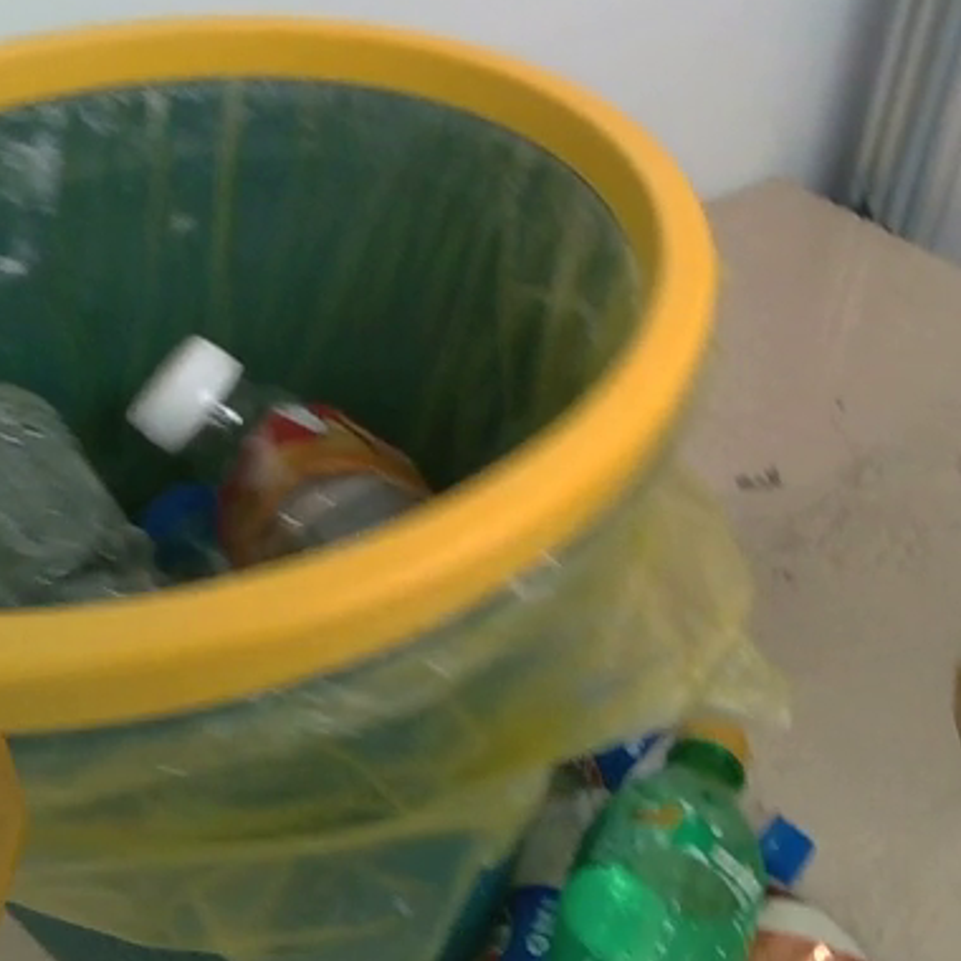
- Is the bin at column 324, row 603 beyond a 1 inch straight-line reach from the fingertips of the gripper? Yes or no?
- yes
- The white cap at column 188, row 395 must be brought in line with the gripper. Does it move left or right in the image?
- right
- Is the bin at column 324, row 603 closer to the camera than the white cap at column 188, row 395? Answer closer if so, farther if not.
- closer
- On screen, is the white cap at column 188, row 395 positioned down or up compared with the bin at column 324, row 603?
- up
